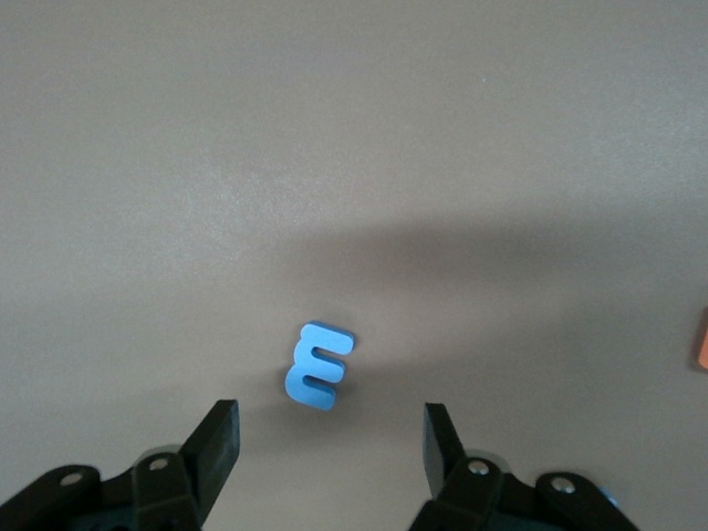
Query: distance gripper fingertips→the small chunky blue foam letter at (318, 336)?
Result: approx 4.5 centimeters
